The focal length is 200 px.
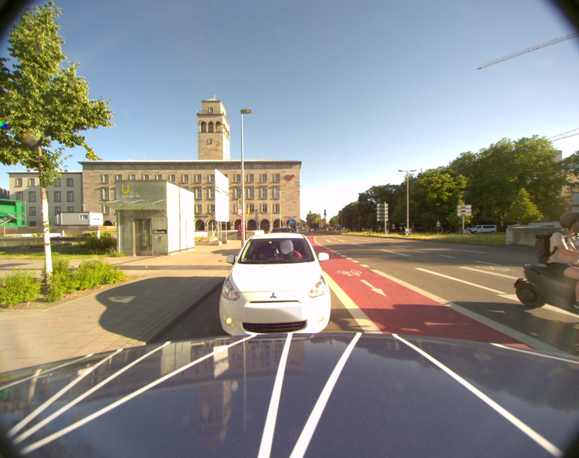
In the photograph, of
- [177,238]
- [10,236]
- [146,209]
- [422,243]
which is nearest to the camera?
[146,209]

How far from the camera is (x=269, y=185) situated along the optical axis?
55830 millimetres

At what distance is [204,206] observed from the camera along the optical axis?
55.6m

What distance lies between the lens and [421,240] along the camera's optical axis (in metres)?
20.1

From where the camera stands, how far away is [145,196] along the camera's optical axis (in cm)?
1126

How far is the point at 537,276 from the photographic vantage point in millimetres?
3377

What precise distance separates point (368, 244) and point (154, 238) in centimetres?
1629

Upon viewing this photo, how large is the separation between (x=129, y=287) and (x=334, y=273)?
6.37 metres

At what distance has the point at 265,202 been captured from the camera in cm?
5593

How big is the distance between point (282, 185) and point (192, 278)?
51269 millimetres

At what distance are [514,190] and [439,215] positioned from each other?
20308mm

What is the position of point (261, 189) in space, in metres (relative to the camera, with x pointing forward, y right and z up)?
(55.79, -8.12, 11.49)

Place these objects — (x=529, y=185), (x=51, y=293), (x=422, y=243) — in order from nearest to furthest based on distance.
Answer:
(x=51, y=293) < (x=422, y=243) < (x=529, y=185)

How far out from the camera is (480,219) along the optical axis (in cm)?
7424

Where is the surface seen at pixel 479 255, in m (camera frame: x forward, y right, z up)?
(10.40, 9.65, -1.25)

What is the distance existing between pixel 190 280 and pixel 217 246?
1277cm

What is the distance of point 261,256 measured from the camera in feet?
15.7

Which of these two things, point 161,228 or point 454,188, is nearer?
point 161,228

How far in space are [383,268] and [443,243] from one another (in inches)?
505

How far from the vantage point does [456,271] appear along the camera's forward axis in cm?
722

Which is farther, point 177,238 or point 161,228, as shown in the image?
point 177,238

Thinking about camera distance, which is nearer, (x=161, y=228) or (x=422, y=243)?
(x=161, y=228)

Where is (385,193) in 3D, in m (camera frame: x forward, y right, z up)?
(73.63, 34.25, 13.71)
